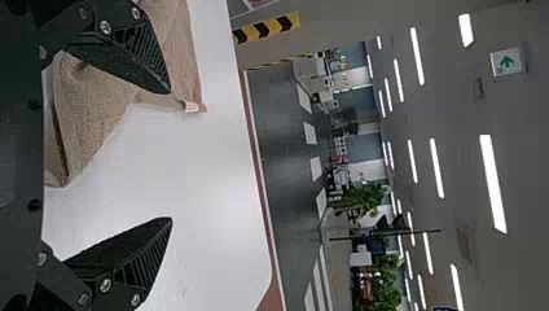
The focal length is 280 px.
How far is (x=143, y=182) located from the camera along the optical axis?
0.326m

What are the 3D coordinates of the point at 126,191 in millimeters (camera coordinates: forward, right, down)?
(301, -164, 40)

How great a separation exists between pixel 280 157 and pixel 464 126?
2.820 meters

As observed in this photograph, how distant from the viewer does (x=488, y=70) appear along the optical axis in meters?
3.256

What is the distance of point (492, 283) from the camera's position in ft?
13.438

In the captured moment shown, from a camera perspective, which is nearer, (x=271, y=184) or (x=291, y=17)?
(x=291, y=17)

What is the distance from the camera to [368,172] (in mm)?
10821

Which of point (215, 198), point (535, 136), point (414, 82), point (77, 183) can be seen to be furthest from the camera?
point (414, 82)

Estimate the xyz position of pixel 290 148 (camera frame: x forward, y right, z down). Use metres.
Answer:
(4.983, 0.212, -0.105)

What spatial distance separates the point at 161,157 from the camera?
1.196ft

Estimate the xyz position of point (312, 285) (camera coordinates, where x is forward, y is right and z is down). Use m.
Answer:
(4.828, 0.586, 2.264)

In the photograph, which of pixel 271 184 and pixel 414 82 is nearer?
pixel 271 184

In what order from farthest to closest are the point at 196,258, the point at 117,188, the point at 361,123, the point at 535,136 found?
1. the point at 361,123
2. the point at 535,136
3. the point at 196,258
4. the point at 117,188

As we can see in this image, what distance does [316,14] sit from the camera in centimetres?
211.8

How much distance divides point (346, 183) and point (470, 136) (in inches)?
227.44

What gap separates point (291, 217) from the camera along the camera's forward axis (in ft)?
14.179

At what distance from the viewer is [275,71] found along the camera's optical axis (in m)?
4.808

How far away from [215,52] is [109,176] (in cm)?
36.9

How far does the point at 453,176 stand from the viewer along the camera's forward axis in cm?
505.6

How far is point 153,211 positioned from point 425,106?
6796mm

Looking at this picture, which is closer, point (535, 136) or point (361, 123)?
point (535, 136)

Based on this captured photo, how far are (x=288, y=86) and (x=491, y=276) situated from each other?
4.652 m

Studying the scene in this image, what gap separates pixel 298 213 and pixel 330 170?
6.031m
